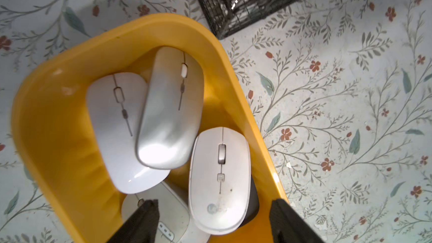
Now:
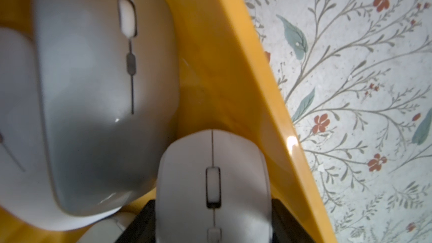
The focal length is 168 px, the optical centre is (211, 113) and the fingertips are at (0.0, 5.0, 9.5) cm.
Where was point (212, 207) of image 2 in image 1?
[220, 163]
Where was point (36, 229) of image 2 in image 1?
[112, 186]
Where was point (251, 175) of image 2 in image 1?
[239, 149]
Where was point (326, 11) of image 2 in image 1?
[283, 70]
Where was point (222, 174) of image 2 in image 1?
[226, 148]
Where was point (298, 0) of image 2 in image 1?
[267, 64]
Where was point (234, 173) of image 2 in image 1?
[232, 148]
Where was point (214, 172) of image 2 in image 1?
[222, 146]
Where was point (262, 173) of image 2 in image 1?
[246, 151]
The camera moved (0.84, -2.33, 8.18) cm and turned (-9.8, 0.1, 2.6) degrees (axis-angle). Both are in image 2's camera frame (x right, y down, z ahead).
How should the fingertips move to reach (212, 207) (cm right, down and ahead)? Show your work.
Same point in image 1: (220, 163)
Lens distortion: small
Corrected for the turn = (220, 163) rotated by (9.8, -0.1, -2.6) degrees = (221, 133)
Disparity in y = 133 - 207 = -74 px
Pixels from centre = 133 - 113 = 20 px
Depth = (focal length · move down - pixels from centre · move ahead) / disparity = (168 · (-2.33) - 20 · 8.18) / (-74) = (-391.44 - 163.6) / (-74) = -555.04 / (-74) = 7.5 cm
Right of the camera ≈ 0.0 cm
Down from the camera ≈ 3.9 cm
Offset = (right, down, depth) - fingertips = (0.0, 3.9, 7.5) - (0.0, 5.0, 9.5) = (0.0, -1.1, -2.0) cm
Between the fingers? no
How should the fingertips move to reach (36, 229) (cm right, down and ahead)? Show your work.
Same point in image 1: (112, 186)
Lens distortion: small
Corrected for the turn = (112, 186) rotated by (9.8, -0.1, -2.6) degrees = (120, 158)
Disparity in x = 120 - 36 = 84 px
Pixels from centre = 120 - 211 = -91 px
Depth = (focal length · move right - pixels from centre · move ahead) / disparity = (168 · 0.84 - (-91) · 8.18) / 84 = (141.12 - (-744.38)) / 84 = 885.5 / 84 = 10.5 cm
Right of the camera ≈ -11.0 cm
Down from the camera ≈ 6.8 cm
Offset = (right, down, depth) - fingertips = (-11.0, 6.8, 10.5) - (0.0, 5.0, 9.5) = (-11.0, 1.8, 1.0) cm
Between the fingers? no
